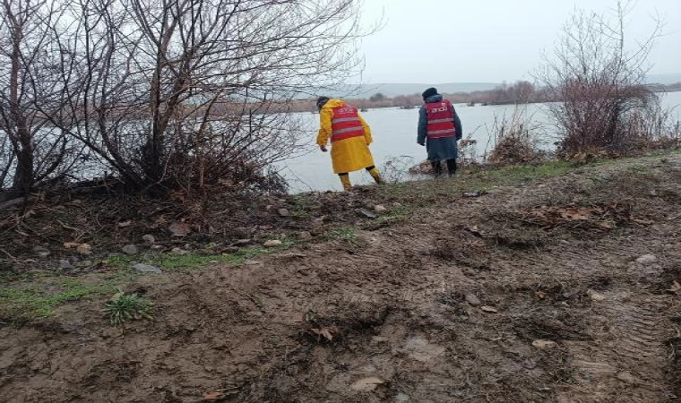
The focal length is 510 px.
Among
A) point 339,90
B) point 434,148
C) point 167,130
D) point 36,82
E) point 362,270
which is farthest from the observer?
point 434,148

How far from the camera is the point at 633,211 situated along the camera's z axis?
14.7 ft

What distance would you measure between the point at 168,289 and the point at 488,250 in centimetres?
223

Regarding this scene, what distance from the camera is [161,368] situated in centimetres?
230

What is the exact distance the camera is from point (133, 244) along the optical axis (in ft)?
12.2

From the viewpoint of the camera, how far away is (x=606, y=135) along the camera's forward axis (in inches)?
380

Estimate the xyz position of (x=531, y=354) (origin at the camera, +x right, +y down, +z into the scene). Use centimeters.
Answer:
(91, 73, 243)

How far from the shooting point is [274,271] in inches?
122

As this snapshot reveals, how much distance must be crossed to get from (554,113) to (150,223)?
8.59 m

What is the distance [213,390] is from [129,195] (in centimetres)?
280

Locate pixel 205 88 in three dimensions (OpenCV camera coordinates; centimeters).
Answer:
(-120, -101, 451)

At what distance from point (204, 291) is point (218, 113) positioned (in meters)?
2.46

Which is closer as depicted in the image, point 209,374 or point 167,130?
point 209,374

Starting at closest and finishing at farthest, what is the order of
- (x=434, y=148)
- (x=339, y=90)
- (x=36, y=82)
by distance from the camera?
(x=36, y=82) → (x=339, y=90) → (x=434, y=148)

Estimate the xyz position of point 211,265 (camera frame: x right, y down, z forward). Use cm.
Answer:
(-81, 40, 320)

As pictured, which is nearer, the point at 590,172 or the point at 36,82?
the point at 36,82

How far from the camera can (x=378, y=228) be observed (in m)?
4.04

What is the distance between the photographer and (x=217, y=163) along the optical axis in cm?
488

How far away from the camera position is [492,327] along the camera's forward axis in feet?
8.76

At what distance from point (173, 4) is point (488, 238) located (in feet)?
10.4

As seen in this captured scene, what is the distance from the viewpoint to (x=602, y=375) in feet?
7.38

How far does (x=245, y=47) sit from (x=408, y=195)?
2182 mm
